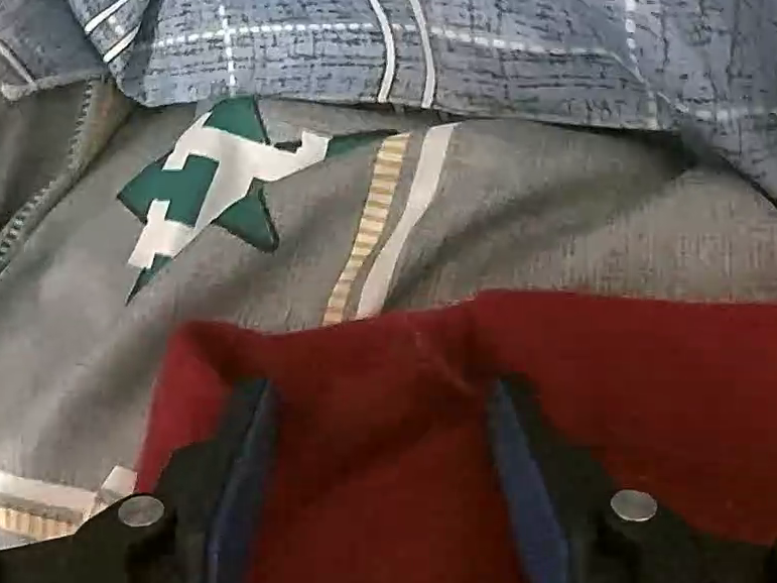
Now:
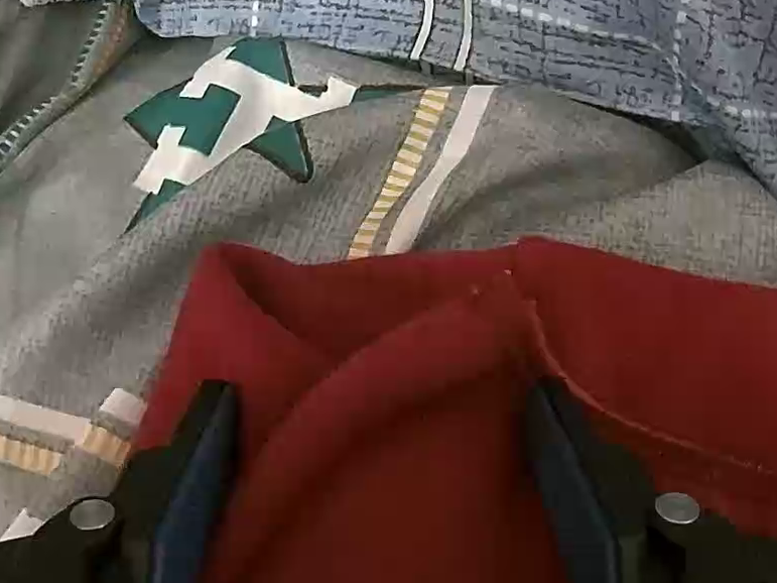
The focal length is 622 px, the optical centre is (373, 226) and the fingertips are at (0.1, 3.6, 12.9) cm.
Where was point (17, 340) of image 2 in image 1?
[34, 420]
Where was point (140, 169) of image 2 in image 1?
[134, 245]
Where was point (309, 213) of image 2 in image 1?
[283, 279]
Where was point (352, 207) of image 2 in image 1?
[323, 269]
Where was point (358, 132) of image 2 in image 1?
[320, 194]
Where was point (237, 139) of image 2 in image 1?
[219, 206]
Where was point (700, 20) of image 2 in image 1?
[651, 26]
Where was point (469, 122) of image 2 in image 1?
[431, 168]
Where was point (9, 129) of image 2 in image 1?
[14, 218]
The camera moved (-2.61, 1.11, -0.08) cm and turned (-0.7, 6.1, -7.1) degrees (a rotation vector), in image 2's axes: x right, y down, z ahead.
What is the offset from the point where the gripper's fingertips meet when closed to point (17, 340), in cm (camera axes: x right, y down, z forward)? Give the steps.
Same point in image 1: (34, 420)
Lens distortion: too large to triangulate
Depth ≈ 14.1 cm
Right of the camera ≈ -9.3 cm
Down from the camera ≈ 3.0 cm
Offset = (right, down, depth) − fingertips = (-9.3, 3.0, 14.1) − (0.1, 3.6, 12.9) = (-9.4, -0.6, 1.2) cm
Would the fingertips close on that exact spot? no
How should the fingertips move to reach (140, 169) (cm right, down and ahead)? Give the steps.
Same point in image 1: (134, 245)
Lens distortion: small
Without the rotation = (134, 245) rotated by (0.7, -6.1, 7.1) degrees = (55, 203)
Shift in x = 55 − 140 = -85 px
Pixels from centre = 55 − 373 = -318 px
Depth = (focal length × move right − pixels from centre × move ahead) ÷ shift = (622 × (-2.61) − (-318) × (-0.08)) ÷ (-85) = (-1623.42 − 25.44) ÷ (-85) = -1648.86 ÷ (-85) = 19.4 cm
Right of the camera ≈ -7.7 cm
Down from the camera ≈ -1.9 cm
Offset = (right, down, depth) − fingertips = (-7.7, -1.9, 19.4) − (0.1, 3.6, 12.9) = (-7.8, -5.5, 6.5) cm
Would the fingertips close on that exact spot? no
